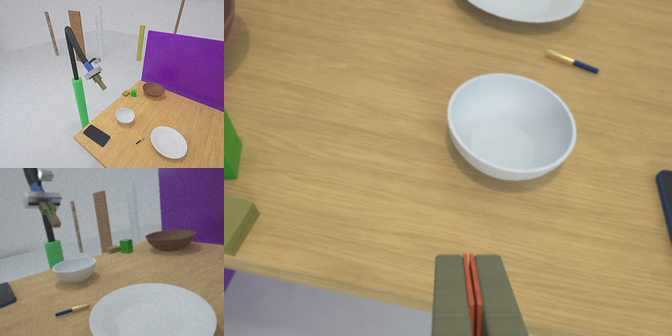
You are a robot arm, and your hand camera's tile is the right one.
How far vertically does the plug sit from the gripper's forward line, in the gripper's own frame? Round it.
up: 11 centimetres
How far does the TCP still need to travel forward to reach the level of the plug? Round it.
31 centimetres
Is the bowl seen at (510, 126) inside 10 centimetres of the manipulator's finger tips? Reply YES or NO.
NO
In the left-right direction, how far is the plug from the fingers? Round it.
right: 13 centimetres
